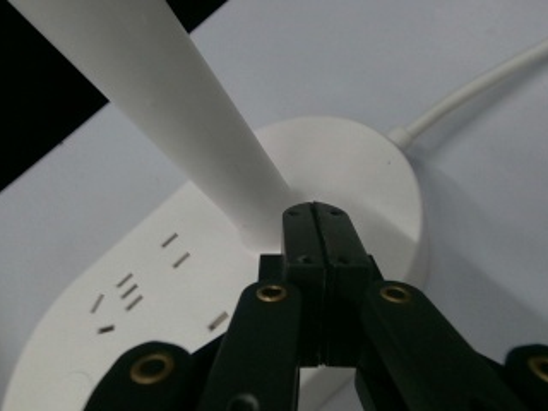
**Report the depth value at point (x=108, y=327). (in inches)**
5.6 inches.

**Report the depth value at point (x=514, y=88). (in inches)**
6.4 inches.

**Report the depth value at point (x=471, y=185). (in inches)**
5.8 inches.

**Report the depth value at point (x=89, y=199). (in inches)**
9.7 inches.

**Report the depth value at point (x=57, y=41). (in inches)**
2.6 inches.

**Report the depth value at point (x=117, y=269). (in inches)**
6.2 inches.

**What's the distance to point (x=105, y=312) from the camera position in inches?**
5.8 inches.

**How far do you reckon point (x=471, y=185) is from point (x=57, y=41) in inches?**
5.6 inches.

